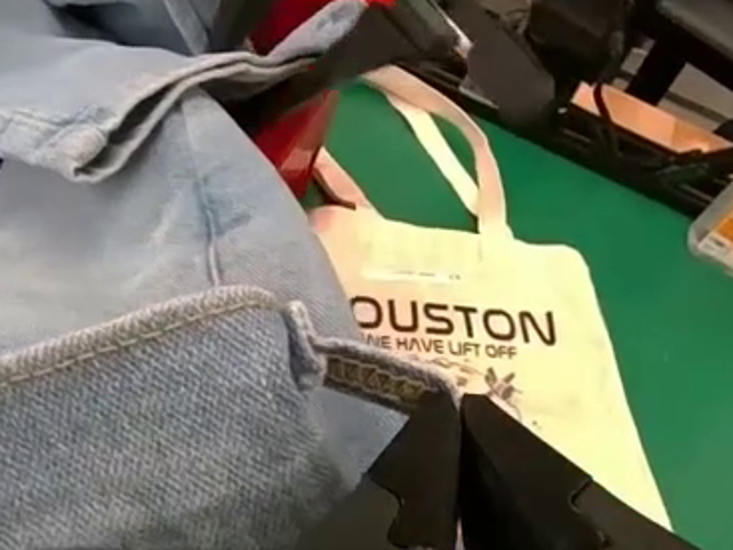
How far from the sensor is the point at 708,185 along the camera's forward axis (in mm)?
675

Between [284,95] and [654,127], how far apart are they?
63.2 centimetres

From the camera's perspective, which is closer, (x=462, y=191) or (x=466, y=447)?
(x=466, y=447)

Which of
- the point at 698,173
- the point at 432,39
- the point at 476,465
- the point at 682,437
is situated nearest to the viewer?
the point at 476,465

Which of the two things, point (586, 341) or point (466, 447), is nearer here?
point (466, 447)

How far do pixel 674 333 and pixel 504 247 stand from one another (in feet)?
0.56

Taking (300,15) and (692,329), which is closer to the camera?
(300,15)

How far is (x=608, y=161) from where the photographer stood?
68.6 centimetres

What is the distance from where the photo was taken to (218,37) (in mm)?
273

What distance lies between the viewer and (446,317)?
0.52m

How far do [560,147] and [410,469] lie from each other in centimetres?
66.7

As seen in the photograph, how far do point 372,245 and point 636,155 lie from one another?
0.34m

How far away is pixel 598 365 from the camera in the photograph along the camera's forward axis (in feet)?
1.73

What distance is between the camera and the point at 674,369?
0.55 metres

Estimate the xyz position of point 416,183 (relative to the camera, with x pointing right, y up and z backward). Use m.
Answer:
(0.047, 0.085, -0.613)

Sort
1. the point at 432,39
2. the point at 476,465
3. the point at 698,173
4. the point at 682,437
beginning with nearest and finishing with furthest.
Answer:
the point at 476,465, the point at 432,39, the point at 682,437, the point at 698,173

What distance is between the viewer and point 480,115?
27.52 inches

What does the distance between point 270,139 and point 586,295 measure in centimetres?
38.7

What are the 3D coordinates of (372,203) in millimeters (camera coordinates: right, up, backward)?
(6, 63, -584)

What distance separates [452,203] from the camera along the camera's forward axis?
60.7 centimetres

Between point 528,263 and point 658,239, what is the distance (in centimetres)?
16.8

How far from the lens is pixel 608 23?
58.1 cm

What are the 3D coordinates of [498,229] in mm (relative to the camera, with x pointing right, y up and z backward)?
(120, 41, -591)
